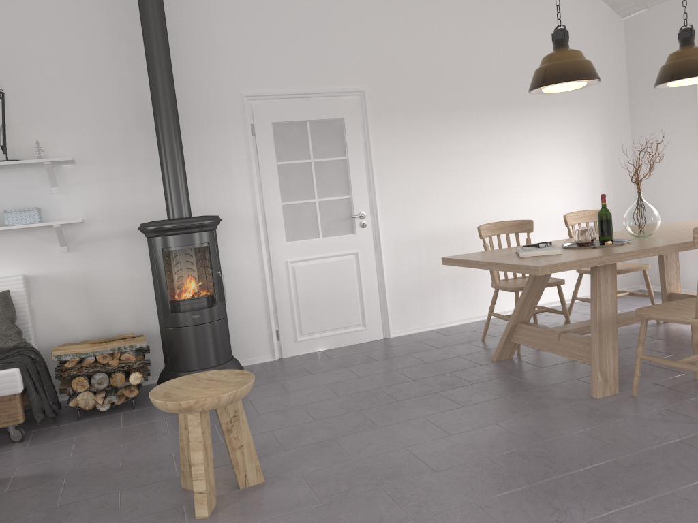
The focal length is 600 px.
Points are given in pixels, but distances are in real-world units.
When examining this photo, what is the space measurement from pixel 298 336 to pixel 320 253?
0.69m

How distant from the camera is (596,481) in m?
2.32

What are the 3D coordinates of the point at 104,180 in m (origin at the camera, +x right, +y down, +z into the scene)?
(-1.74, -0.58, 4.29)

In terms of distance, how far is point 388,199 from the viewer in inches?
199

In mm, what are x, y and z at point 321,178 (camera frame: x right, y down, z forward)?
(-222, -672, 4867)

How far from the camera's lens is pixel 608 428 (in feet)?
9.16

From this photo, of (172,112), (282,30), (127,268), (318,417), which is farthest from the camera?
(282,30)

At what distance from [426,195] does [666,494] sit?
334 cm

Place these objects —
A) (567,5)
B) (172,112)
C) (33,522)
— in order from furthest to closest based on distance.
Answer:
(567,5)
(172,112)
(33,522)

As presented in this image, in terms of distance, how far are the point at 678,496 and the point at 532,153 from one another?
387cm

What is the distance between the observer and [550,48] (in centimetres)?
553

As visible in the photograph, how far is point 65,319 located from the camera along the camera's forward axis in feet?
13.9

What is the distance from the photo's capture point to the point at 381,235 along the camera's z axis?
5.04 metres

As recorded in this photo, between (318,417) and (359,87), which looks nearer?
(318,417)

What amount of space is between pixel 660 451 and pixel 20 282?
12.7ft

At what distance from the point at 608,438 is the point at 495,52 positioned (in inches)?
147

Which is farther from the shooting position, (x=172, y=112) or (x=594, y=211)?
(x=594, y=211)

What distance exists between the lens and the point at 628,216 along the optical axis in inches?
150

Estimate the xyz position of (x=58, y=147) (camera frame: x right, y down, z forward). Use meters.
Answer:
(-2.01, -0.79, 4.18)

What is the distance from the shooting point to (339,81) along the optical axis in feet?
15.9

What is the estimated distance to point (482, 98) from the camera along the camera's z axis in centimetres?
531

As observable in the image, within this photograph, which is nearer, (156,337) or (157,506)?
(157,506)

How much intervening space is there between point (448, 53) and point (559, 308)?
98.2 inches
